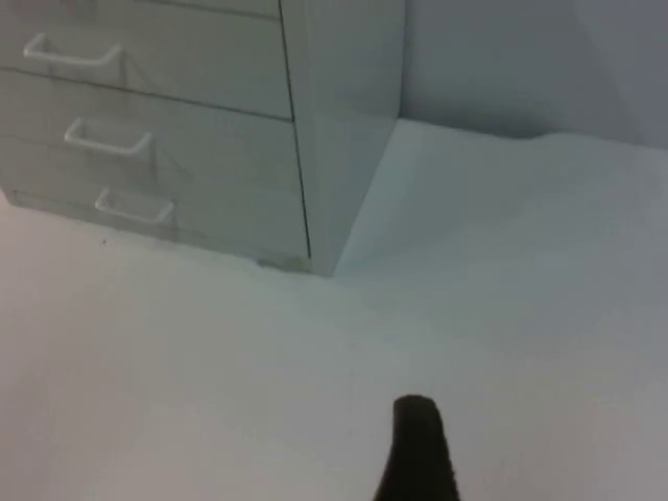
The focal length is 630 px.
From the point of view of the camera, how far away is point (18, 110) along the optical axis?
533mm

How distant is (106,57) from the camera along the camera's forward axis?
1.506 feet

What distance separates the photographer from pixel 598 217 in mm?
626

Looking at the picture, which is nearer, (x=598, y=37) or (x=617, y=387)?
(x=617, y=387)

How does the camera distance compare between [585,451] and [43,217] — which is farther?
[43,217]

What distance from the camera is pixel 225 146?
49.8cm

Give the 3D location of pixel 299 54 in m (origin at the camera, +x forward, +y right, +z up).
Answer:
(0.416, -0.022, 0.140)

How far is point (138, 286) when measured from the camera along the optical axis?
59.5cm

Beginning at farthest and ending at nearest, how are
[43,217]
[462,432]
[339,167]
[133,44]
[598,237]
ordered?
1. [43,217]
2. [598,237]
3. [339,167]
4. [462,432]
5. [133,44]

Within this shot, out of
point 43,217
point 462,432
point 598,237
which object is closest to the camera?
point 462,432

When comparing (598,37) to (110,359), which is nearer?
(110,359)

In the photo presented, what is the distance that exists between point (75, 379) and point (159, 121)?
0.22 metres

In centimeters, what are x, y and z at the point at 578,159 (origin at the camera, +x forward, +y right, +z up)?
(68.4, 26.2, 11.7)

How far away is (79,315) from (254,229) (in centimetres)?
17.5

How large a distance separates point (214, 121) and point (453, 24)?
31.2 cm

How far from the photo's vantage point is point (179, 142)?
1.677 ft

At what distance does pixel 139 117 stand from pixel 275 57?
5.55 inches

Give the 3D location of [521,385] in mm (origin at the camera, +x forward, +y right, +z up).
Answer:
(508, 150, -93)

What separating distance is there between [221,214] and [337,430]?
8.47 inches

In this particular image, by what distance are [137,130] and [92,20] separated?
94 mm

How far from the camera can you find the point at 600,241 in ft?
1.98

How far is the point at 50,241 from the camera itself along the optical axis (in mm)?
638

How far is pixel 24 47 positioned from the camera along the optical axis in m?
0.47
